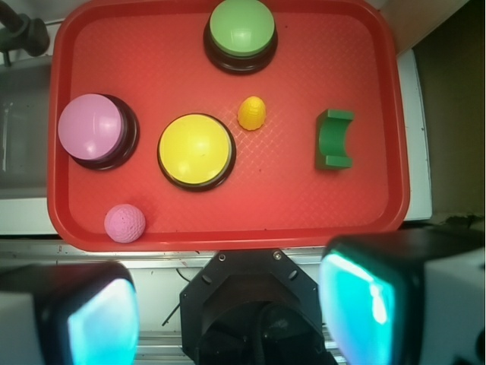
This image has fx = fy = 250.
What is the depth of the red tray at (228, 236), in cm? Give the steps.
Actual span ≈ 41.9 cm
Edges: (49, 125), (403, 125)
Apparent span = 403 - 49 = 354 px
Depth = focal length * actual span / apparent span = 250 * 41.9 / 354 = 29.6 cm
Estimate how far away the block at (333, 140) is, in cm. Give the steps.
Actual span ≈ 6.4 cm
Edges: (332, 170), (335, 110)
Apparent span = sqrt((335 - 332)^2 + (170 - 110)^2) = 60 px
Depth = focal length * actual span / apparent span = 250 * 6.4 / 60 = 26.7 cm
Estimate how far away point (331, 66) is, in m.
0.303
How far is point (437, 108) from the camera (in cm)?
28.8
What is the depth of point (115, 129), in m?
0.266
